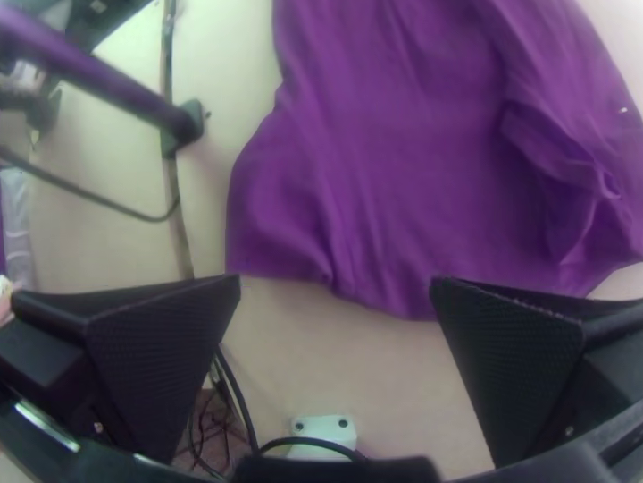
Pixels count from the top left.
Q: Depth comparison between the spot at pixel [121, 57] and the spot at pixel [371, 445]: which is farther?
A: The spot at pixel [121, 57], it's more distant.
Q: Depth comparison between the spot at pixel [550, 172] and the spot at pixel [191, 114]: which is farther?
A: The spot at pixel [191, 114], it's more distant.
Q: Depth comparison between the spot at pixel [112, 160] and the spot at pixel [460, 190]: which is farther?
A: The spot at pixel [112, 160], it's more distant.
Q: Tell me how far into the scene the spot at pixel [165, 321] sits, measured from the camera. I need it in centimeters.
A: The depth is 6.6 cm.
